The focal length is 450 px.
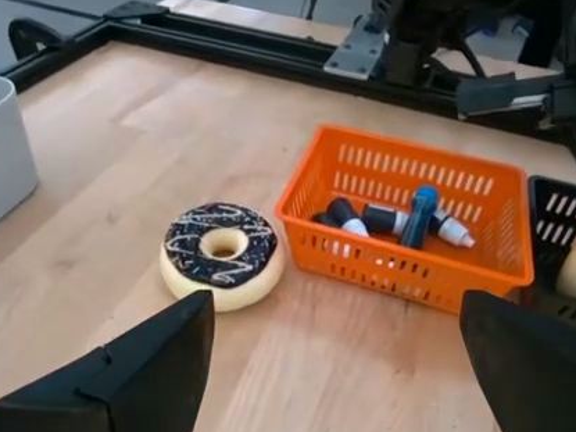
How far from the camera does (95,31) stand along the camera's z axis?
0.543 meters

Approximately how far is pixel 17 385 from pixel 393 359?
0.215m

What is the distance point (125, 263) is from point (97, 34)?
0.361 metres

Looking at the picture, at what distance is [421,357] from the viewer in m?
0.269

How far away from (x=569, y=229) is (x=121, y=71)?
0.468 meters

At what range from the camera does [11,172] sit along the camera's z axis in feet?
1.083

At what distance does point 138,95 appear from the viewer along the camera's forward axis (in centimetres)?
47.5

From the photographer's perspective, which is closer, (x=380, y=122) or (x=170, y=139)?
(x=170, y=139)

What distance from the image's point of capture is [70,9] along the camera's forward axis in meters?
2.769

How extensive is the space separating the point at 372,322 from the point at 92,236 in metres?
0.209

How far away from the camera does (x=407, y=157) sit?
33.8cm

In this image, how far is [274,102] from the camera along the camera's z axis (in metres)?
0.479

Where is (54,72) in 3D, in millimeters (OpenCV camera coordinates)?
(-257, -158, 501)

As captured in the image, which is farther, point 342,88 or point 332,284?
point 342,88

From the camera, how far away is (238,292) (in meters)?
0.274

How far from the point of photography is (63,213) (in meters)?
0.346

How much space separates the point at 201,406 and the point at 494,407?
188mm

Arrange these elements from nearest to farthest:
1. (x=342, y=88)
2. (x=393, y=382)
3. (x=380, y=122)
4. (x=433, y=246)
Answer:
(x=393, y=382) < (x=433, y=246) < (x=380, y=122) < (x=342, y=88)

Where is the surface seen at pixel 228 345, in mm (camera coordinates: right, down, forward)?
(-36, 78, 271)

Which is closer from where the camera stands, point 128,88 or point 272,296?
point 272,296

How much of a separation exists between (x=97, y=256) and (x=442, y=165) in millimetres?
257

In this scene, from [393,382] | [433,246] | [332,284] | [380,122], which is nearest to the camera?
[393,382]

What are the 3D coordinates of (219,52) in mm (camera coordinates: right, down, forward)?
(-79, -190, 528)
